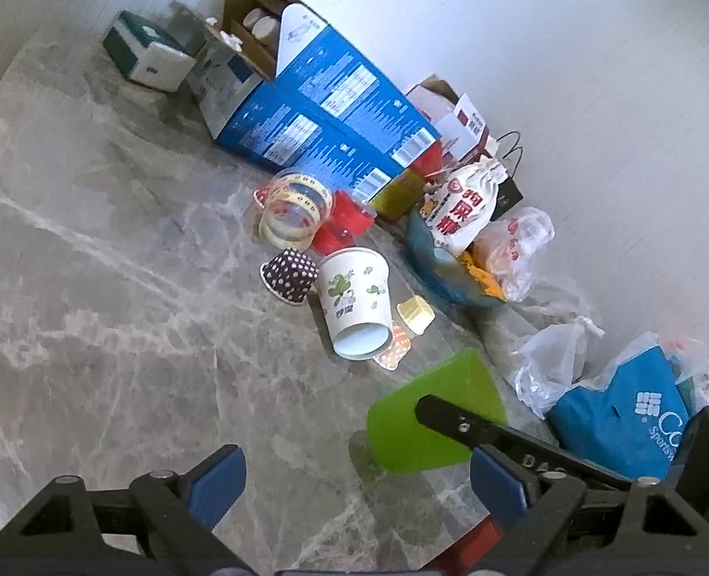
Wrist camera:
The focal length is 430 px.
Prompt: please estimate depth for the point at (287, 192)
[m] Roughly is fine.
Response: 0.41 m.

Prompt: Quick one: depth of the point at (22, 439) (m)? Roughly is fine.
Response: 0.13 m.

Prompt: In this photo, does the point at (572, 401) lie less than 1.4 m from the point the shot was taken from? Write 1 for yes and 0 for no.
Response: 1

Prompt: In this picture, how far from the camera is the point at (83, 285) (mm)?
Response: 217 mm.

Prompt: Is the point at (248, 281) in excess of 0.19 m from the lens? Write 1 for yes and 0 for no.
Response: 1

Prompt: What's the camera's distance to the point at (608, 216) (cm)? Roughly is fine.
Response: 101 cm.

